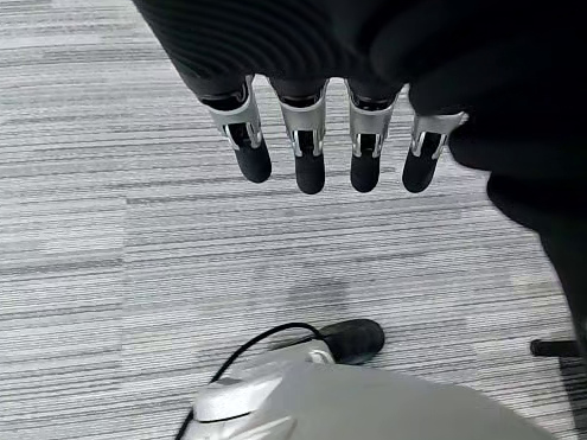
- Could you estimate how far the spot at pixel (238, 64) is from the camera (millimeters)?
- 93 mm.
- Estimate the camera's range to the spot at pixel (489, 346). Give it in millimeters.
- 585 mm.
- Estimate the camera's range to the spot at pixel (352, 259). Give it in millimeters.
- 635 mm.
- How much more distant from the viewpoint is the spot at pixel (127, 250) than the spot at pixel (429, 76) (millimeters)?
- 565 mm.
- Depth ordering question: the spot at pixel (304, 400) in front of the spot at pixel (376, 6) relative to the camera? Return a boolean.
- False
